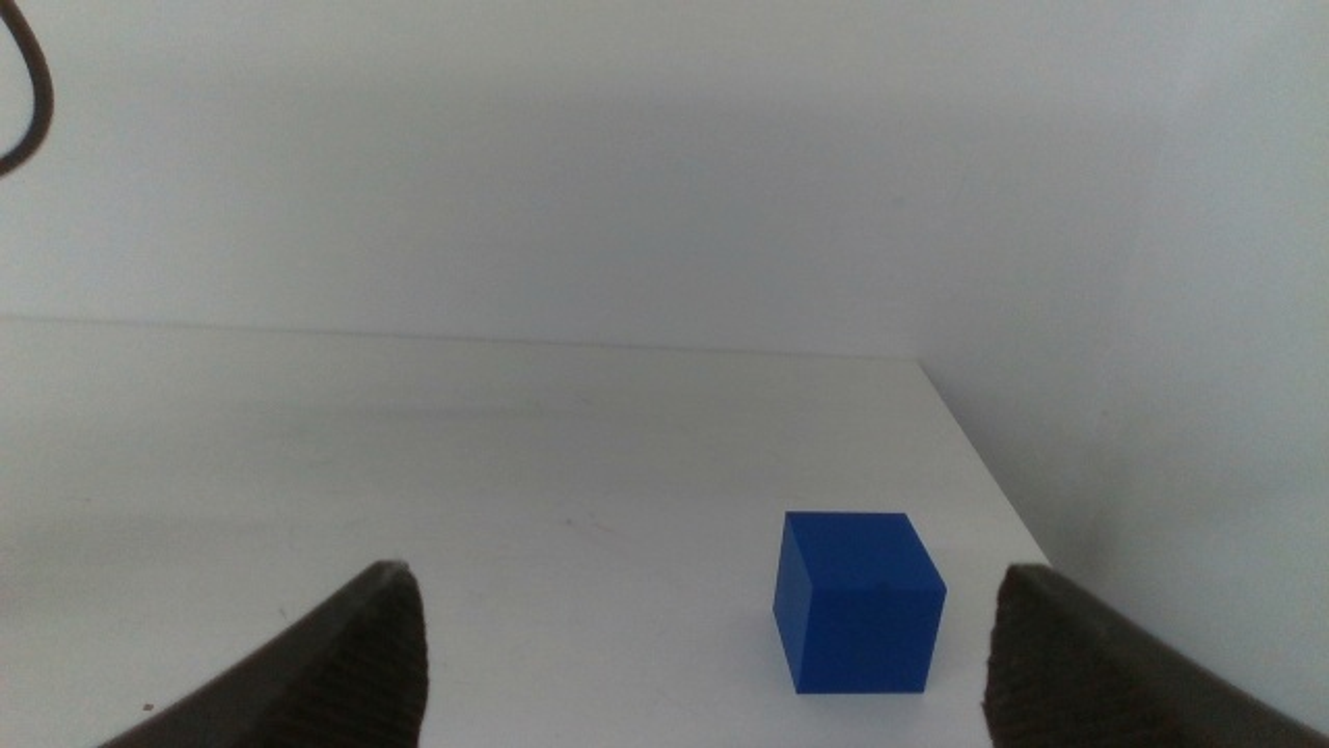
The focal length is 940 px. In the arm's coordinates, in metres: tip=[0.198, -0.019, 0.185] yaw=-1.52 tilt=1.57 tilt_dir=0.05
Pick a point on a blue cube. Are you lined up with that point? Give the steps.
Blue cube: at (856, 605)
Spot straight below the gripper: below the image
Error right in the image ≈ 0.069 m
Error up in the image ≈ 0.186 m
Image right, in the arm's axes = (cos(yaw), sin(yaw)) = (cos(-1.52), sin(-1.52)) = (0.051, -0.999)
Image up, in the arm's axes = (-sin(yaw), cos(yaw)) = (0.999, 0.051)
Move = error right × image right + error up × image up = 0.069 × (0.051, -0.999) + 0.186 × (0.999, 0.051) = (0.189, -0.059) m
Target = tip + move = (0.198, -0.019) + (0.189, -0.059) = (0.387, -0.078) m
Distance to move = √(0.189² + (-0.059)²) = 0.198 m
Lined up (within 0.02 m)? 0.198 ≥ 0.02, so no
